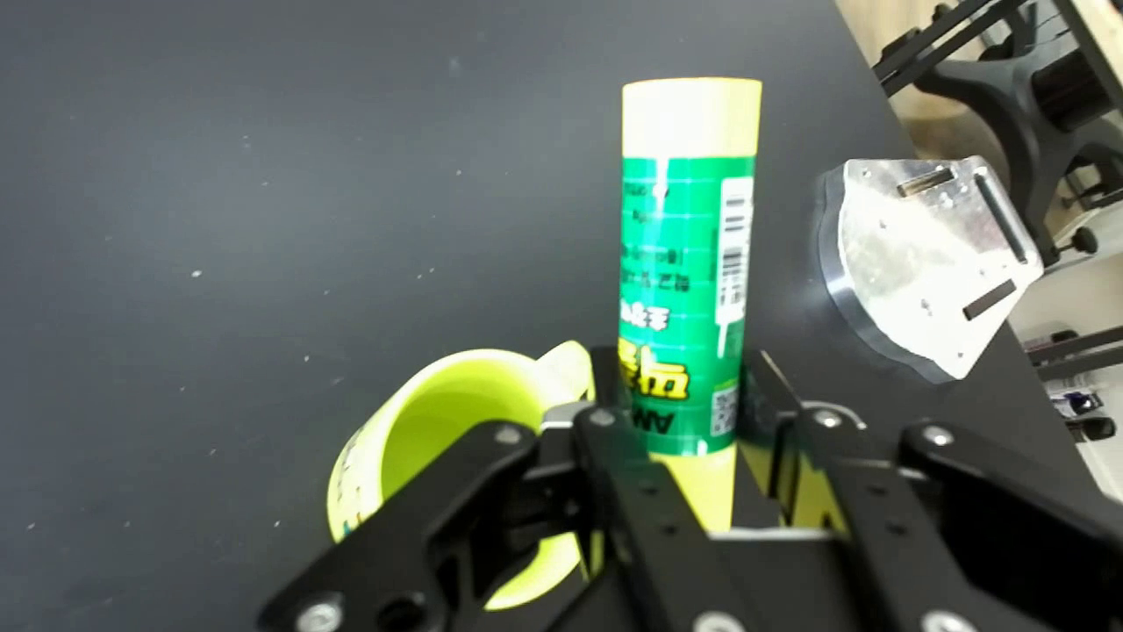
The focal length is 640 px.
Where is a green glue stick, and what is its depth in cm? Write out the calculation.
Pixel: (689, 237)
Edges: (619, 300), (745, 305)
Apparent size = √((745 - 619)² + (305 - 300)²) = 126 px
Physical size ≈ 3.1 cm
Depth = focal length · physical size / apparent size = 640 · 3.1 / 126 = 15.7 cm
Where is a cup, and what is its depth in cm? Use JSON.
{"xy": [431, 411], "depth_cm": 25.6}
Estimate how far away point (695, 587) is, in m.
0.075
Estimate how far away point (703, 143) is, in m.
0.142
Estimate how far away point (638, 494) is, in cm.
9.6
